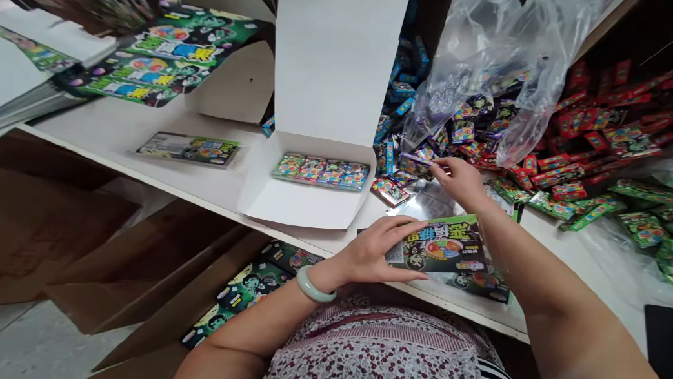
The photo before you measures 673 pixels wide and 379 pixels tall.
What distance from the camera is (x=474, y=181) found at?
0.286 meters

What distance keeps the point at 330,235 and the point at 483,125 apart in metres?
0.443

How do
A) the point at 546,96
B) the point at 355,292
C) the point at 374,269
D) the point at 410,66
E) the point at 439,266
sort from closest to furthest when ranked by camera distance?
the point at 439,266 < the point at 374,269 < the point at 546,96 < the point at 355,292 < the point at 410,66

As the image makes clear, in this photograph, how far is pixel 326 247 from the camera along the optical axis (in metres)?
0.363

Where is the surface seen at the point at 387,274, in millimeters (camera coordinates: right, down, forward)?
(61, 136, 232)

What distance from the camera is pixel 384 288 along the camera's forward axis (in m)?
0.402

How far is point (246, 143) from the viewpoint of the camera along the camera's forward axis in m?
0.539

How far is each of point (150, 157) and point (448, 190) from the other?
1.965 ft

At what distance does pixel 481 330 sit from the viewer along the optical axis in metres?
0.303

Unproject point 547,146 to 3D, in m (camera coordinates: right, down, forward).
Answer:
(0.446, -0.122, 0.375)

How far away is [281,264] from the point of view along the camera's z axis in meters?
0.705

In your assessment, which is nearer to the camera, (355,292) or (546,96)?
(546,96)

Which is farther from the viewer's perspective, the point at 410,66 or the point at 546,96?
the point at 410,66

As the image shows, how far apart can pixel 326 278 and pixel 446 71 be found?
1.788 feet

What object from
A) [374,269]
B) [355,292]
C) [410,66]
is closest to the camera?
[374,269]

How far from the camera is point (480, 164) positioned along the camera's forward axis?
1.339 ft

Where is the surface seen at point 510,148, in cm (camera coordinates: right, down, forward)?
(30.7, -9.5, 32.3)

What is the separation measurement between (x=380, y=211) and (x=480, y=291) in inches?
9.78

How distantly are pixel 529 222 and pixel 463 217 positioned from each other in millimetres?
289

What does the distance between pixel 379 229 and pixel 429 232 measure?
0.064 meters

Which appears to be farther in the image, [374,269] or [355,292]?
[355,292]

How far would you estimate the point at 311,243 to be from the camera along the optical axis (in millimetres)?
369

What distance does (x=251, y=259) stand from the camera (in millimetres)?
731
